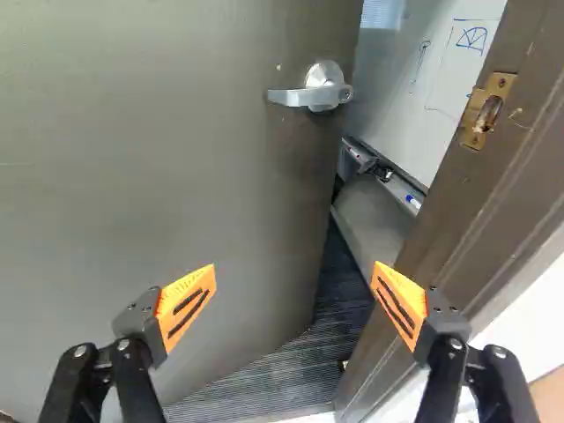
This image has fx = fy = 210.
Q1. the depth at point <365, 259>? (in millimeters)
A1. 1253 mm

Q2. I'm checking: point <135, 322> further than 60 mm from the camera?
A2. Yep

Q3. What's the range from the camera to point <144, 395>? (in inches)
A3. 3.2 in

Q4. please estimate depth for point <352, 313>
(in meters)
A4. 1.122 m

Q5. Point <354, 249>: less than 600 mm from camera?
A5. Nope

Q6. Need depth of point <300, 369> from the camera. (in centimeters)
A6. 90.5 cm

